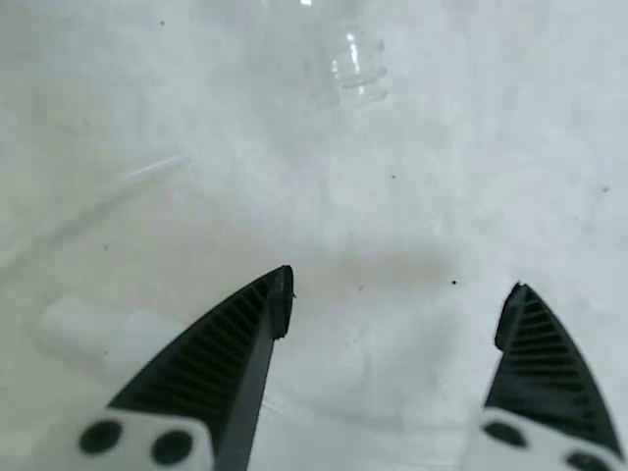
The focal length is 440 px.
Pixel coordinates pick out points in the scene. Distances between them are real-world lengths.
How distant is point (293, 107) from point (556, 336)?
0.099 m

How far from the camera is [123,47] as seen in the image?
0.140 m

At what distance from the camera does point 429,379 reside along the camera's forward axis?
14.9cm

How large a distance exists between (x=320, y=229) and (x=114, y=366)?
82 mm

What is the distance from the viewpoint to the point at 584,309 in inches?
5.86

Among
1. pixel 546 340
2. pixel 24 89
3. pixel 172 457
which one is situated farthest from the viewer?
pixel 24 89

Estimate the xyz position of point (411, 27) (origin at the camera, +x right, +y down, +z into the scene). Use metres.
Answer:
(0.028, -0.066, 0.141)

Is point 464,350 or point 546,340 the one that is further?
point 464,350

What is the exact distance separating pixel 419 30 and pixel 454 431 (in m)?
0.132

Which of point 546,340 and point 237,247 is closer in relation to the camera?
point 546,340

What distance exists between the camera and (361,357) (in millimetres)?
148

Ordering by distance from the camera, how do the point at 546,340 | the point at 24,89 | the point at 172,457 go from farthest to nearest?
the point at 24,89 > the point at 546,340 > the point at 172,457

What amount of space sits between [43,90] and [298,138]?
0.082m

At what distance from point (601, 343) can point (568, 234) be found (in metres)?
0.039

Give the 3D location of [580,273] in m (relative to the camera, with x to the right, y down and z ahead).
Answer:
(0.086, 0.012, 0.148)

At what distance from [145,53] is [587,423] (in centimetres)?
15.0

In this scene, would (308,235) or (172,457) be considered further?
(308,235)

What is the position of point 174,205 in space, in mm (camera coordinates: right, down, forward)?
(-48, -10, 144)

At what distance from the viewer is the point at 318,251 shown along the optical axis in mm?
146

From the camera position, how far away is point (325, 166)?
14.4 cm

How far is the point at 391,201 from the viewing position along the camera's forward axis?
14.5 centimetres

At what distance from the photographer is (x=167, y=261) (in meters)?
0.145

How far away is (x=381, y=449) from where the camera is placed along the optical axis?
0.492 feet
